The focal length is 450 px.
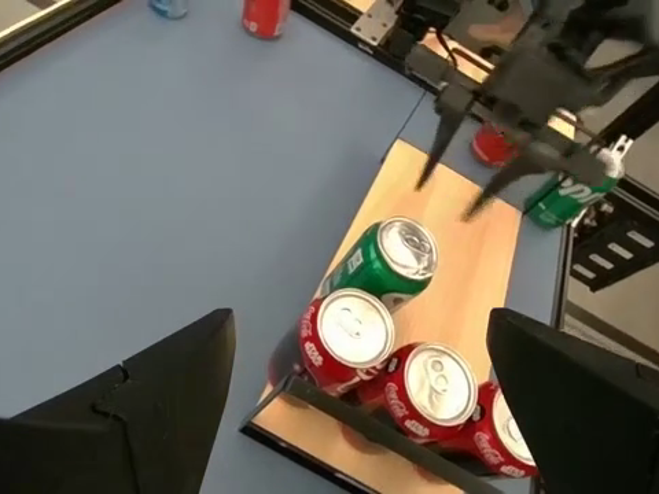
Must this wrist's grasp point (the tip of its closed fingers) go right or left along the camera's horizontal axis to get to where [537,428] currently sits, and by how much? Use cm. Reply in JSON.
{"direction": "right", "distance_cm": 3.3}

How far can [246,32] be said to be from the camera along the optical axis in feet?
2.14

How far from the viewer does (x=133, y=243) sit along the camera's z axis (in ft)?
1.43

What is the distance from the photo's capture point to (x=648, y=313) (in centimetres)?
198.0

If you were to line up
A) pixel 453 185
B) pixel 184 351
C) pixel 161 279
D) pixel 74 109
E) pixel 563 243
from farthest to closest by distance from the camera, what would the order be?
pixel 563 243
pixel 453 185
pixel 74 109
pixel 161 279
pixel 184 351

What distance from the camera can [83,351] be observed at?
0.37 metres

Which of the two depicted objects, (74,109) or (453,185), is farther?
(453,185)

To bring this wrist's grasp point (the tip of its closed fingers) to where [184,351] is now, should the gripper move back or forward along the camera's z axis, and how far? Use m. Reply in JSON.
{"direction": "back", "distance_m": 0.031}

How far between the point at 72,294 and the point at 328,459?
0.27 m

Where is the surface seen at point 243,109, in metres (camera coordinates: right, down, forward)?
(-0.112, -0.179, 0.576)

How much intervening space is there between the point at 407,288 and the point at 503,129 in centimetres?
15.6

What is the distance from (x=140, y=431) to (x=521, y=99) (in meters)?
0.35

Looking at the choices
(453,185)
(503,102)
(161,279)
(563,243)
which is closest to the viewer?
(503,102)

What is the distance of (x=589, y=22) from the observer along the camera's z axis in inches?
12.50

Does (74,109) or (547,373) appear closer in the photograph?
(547,373)

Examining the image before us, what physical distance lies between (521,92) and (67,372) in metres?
0.42

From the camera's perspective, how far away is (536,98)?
329 millimetres

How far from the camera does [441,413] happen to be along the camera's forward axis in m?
0.28

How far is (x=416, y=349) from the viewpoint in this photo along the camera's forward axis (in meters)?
0.29

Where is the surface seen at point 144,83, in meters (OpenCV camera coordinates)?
(-0.228, -0.202, 0.542)

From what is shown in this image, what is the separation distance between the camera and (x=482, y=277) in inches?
20.05

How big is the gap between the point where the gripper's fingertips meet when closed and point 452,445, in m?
0.25

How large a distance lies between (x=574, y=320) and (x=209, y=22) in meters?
1.76

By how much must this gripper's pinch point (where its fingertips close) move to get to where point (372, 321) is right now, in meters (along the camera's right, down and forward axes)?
(0.020, 0.029, 0.184)

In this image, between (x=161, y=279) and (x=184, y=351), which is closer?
(x=184, y=351)

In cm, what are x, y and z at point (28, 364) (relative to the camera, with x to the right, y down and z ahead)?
(-24.7, 9.6, 35.5)

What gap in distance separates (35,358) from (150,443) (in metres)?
0.37
